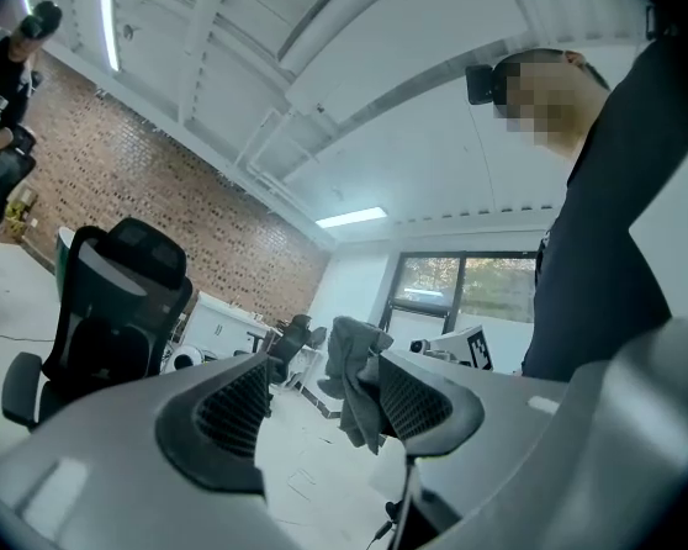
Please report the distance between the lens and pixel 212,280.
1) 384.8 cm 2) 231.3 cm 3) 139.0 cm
2
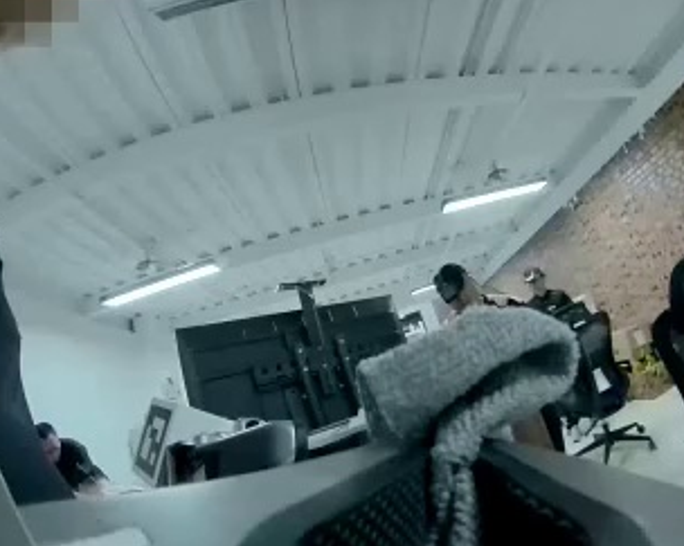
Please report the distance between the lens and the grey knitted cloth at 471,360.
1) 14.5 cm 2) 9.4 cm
2
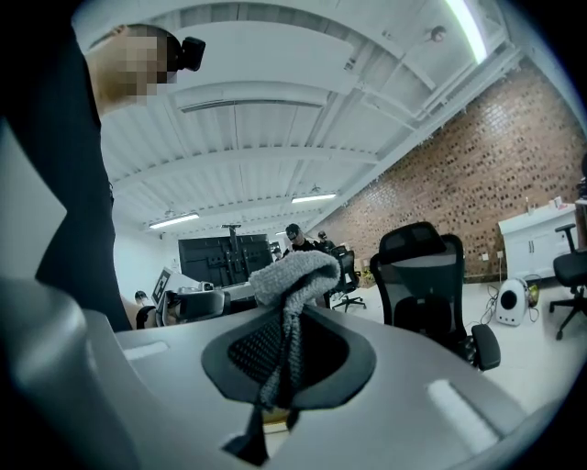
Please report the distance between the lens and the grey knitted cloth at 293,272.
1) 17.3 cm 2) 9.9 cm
2
